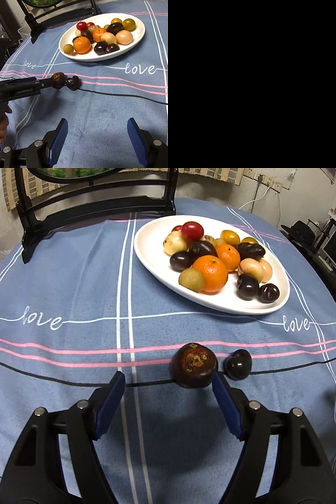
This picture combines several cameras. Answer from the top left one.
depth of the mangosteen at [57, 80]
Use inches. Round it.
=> approximately 10 in
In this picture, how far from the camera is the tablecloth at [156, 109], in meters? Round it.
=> approximately 0.17 m
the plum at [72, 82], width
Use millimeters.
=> approximately 34 mm
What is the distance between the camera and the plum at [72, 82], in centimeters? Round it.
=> approximately 24 cm
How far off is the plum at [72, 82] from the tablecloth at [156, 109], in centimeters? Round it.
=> approximately 17 cm
